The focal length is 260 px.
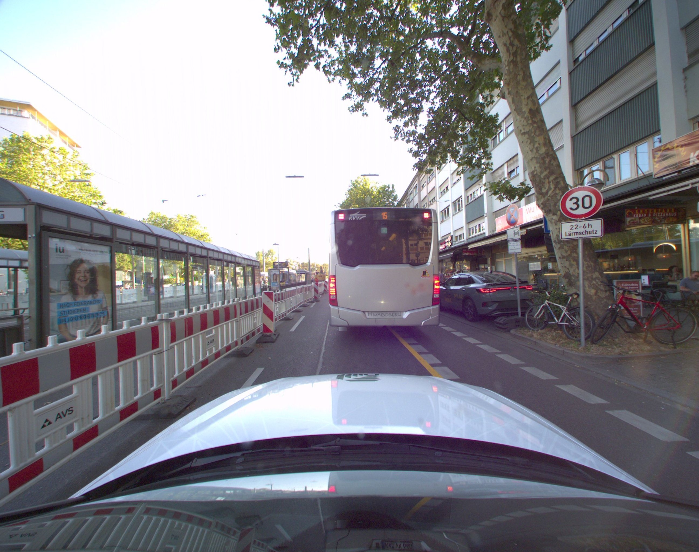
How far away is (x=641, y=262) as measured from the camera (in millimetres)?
14887

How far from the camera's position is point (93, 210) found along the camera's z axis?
526 centimetres

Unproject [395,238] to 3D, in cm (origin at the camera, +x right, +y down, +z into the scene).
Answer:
(92, -80, 586)

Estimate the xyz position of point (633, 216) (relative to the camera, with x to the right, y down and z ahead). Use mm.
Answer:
(8454, -1720, 7912)

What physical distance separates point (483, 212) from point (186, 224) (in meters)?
66.1

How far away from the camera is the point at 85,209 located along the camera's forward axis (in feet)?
16.6

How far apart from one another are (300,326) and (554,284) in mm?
6693

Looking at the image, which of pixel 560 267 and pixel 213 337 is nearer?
pixel 213 337

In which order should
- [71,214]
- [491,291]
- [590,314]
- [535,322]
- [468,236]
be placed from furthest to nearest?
[468,236] → [491,291] → [535,322] → [590,314] → [71,214]

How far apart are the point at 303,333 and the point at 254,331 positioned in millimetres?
1241

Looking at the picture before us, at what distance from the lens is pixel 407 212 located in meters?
5.83

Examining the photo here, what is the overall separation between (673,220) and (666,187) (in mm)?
2263

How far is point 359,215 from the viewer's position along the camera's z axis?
590 cm

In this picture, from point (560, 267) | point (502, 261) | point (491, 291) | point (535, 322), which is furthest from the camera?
point (502, 261)

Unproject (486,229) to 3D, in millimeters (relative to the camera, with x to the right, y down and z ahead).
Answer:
(9522, -3211, 18872)

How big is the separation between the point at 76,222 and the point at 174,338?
346 centimetres

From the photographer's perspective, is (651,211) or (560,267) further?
(651,211)

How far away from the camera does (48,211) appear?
4.18 meters

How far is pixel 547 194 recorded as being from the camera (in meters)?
5.42

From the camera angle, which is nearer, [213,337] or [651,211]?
[213,337]

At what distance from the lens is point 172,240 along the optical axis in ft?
24.5

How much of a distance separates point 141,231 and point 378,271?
222 inches

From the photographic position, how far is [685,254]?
791cm
